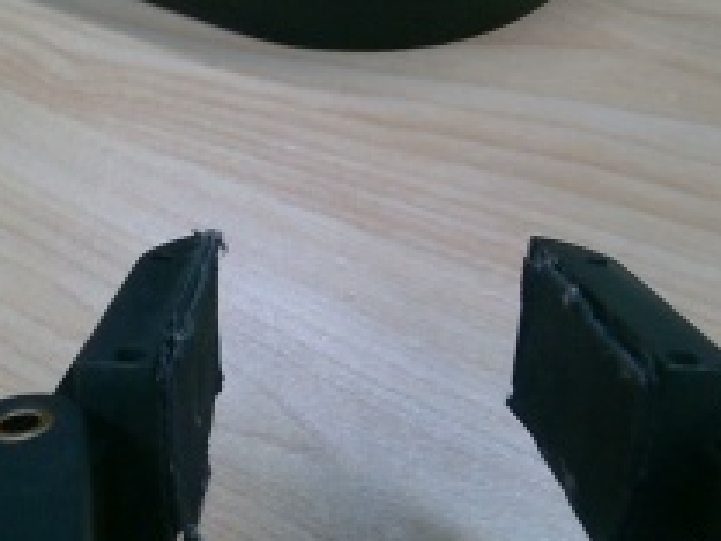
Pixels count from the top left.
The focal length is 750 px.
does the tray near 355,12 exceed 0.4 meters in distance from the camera No.
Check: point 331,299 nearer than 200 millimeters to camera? Yes.
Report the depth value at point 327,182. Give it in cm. Its depth is about 17.3 centimeters.
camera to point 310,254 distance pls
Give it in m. About 0.160 meters.
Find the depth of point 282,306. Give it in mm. It's roughly 152 millimeters from the lens.
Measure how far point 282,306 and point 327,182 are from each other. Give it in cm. Best guess: 3.5 centimeters.
